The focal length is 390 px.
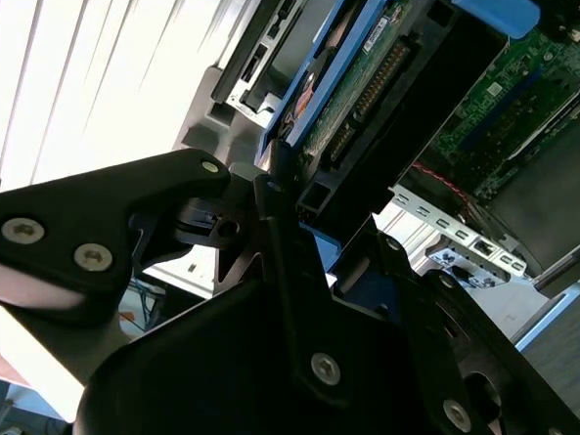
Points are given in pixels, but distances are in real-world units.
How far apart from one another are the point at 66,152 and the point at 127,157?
0.254 feet

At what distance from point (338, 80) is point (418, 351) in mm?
92

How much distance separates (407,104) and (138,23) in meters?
0.377

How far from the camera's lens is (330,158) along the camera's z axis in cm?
12.1

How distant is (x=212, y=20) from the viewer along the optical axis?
1.273 feet

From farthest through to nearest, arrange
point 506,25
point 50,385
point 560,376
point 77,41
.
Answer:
point 560,376 > point 77,41 > point 506,25 > point 50,385

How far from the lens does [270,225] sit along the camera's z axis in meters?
0.098

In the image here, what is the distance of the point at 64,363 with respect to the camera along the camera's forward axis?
0.209 feet

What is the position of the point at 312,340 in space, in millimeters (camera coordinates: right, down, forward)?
(4, 23, 72)

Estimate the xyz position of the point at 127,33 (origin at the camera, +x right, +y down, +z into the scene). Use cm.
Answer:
(-17.0, -19.3, 39.5)

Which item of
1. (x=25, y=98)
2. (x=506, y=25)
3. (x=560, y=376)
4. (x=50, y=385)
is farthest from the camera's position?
(x=560, y=376)

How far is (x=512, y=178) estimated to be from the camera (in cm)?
47.2

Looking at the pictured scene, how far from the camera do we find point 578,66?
39.7cm

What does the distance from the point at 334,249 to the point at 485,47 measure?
0.240ft

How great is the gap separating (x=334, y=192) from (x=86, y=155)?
44.6 centimetres

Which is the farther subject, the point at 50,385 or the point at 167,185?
the point at 167,185

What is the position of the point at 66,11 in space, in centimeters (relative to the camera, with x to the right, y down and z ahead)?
(-22.8, -21.1, 38.2)

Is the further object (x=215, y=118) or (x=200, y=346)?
(x=215, y=118)

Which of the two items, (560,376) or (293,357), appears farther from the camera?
(560,376)

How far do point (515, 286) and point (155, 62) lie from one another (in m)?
0.559

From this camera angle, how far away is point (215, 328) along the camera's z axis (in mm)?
72

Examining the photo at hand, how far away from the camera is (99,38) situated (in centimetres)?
39.7

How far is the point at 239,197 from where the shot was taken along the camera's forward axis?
0.382 feet
